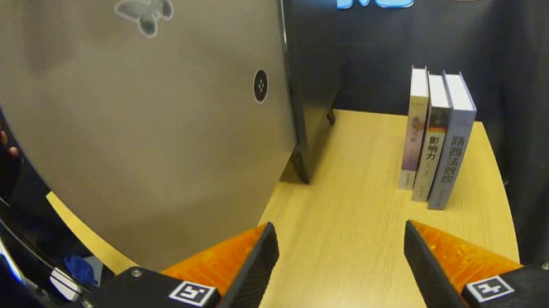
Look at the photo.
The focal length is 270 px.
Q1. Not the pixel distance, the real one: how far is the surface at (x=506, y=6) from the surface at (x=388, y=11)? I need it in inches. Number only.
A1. 17.7

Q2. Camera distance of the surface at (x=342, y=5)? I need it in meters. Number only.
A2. 0.773

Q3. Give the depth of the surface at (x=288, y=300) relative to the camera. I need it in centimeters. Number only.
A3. 33.0

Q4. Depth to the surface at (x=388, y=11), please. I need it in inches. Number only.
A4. 27.8

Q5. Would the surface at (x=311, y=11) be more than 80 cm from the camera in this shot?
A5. no

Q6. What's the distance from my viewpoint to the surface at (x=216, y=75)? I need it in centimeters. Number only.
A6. 21.9

